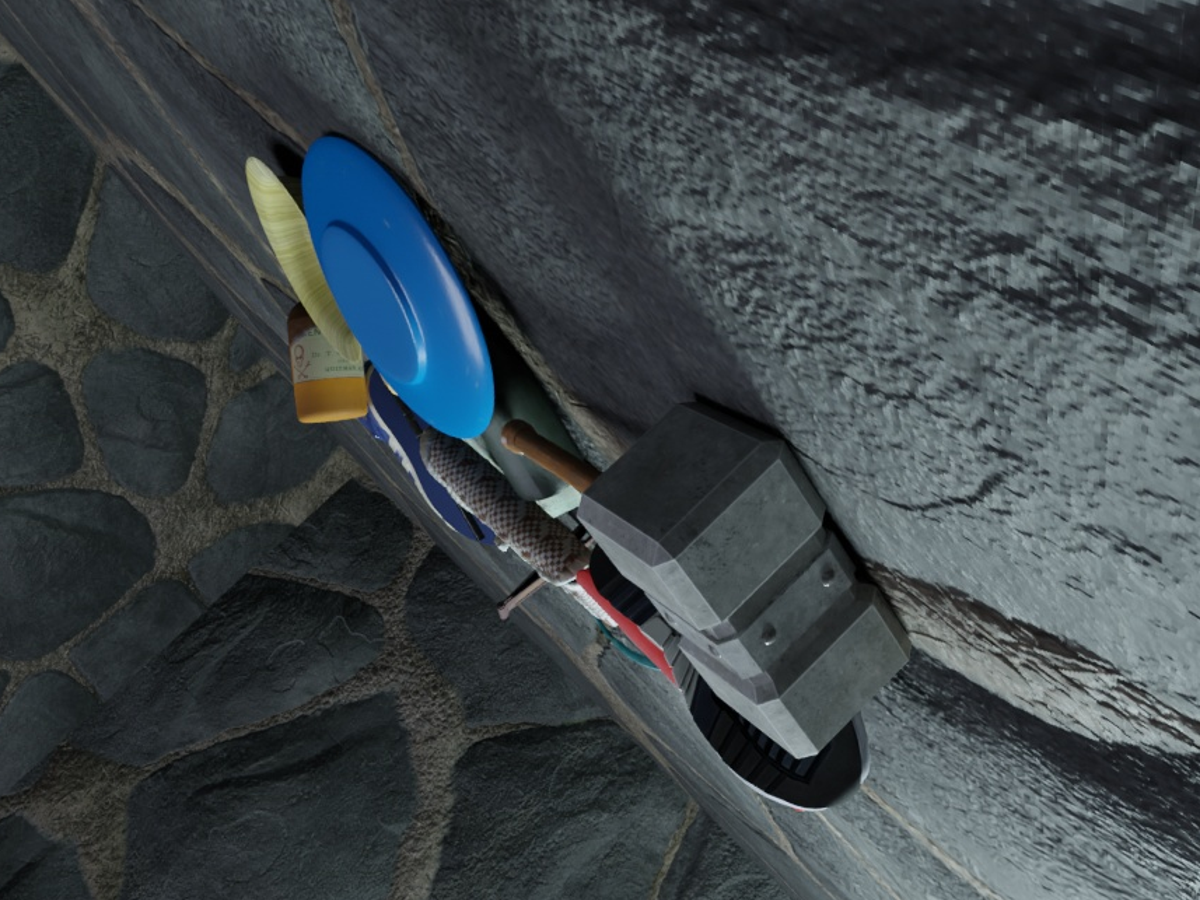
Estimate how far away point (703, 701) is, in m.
0.851
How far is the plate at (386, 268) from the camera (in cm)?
86.8
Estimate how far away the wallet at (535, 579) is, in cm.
118.5
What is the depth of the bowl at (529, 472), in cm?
110.9
